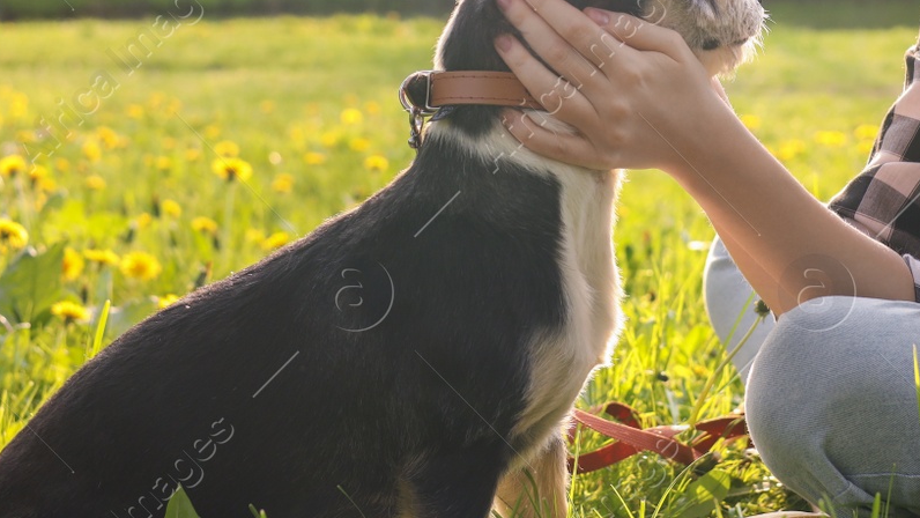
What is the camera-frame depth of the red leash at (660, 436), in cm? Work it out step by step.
Edges: (571, 434), (745, 420)
Real span across the line of sight ≈ 38.7 cm
Span in pixels = √((745 - 571)² + (434 - 420)²) = 175 px
Focal length ≈ 1330 px
Distance from the camera = focal length · real span / span in pixels = 1330 · 38.7 / 175 = 294.1 cm
